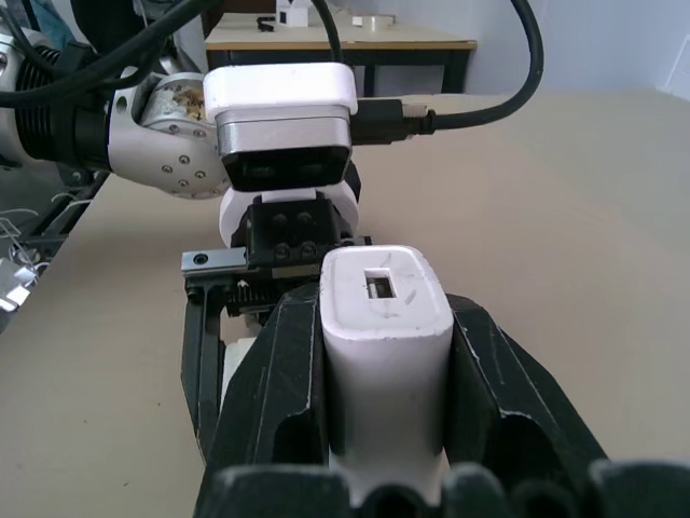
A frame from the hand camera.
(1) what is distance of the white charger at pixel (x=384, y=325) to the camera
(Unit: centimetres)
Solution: Somewhere near 6.9 centimetres.
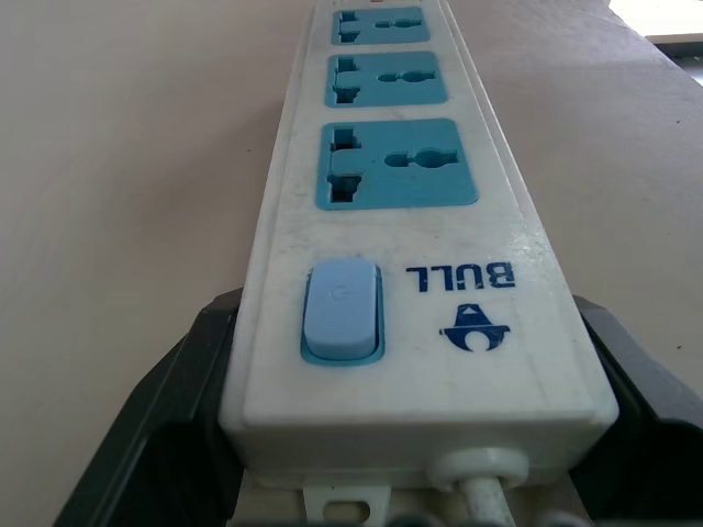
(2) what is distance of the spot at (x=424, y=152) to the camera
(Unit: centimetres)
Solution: Somewhere near 9.7 centimetres.
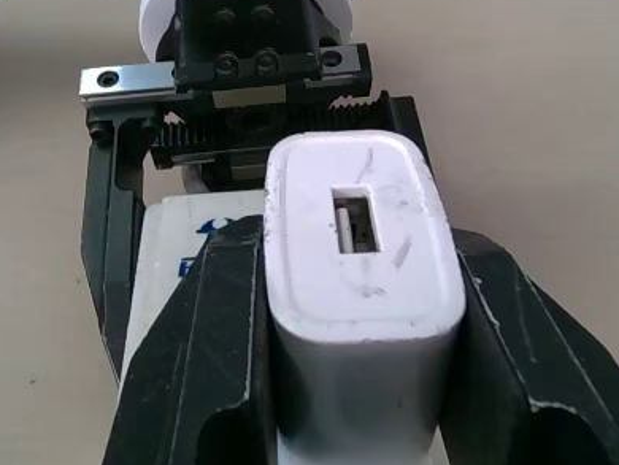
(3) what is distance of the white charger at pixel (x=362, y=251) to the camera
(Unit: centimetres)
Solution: Somewhere near 8.1 centimetres.
